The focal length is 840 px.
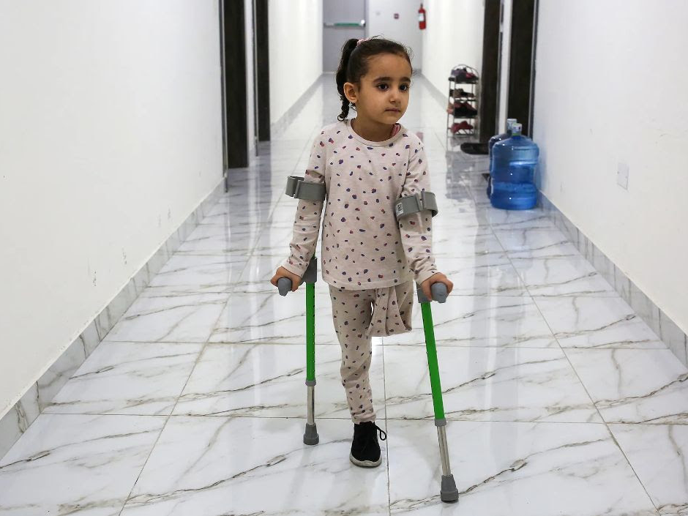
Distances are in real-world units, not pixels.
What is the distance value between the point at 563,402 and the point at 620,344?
0.60m

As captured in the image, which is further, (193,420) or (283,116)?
(283,116)

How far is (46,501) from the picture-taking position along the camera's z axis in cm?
212

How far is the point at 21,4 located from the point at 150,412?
1.26 metres

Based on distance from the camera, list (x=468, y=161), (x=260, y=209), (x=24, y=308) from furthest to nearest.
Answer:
(x=468, y=161) > (x=260, y=209) > (x=24, y=308)

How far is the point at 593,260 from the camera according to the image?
414 centimetres

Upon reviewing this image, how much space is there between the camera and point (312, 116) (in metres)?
10.7

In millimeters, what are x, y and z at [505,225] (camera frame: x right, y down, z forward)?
(972, -198, 5035)

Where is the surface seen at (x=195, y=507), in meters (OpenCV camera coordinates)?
(-0.36, 0.61, 2.09)

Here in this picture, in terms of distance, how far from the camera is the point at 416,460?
231 cm

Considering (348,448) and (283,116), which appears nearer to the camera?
(348,448)

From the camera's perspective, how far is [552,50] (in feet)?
17.2

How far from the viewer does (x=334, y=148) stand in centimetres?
204

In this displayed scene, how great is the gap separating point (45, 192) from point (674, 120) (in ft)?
7.30

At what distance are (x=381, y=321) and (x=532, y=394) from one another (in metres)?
0.83

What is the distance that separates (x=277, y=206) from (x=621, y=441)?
11.3ft

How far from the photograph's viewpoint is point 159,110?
415 cm

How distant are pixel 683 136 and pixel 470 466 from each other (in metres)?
1.52

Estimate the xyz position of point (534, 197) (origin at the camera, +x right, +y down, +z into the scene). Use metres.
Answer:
(1.26, -0.40, 5.52)

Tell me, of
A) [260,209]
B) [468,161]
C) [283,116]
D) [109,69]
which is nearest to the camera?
[109,69]

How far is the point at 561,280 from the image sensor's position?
3922 mm

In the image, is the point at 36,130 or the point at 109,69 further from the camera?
the point at 109,69

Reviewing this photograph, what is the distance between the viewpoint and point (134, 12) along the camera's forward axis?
3.69 meters
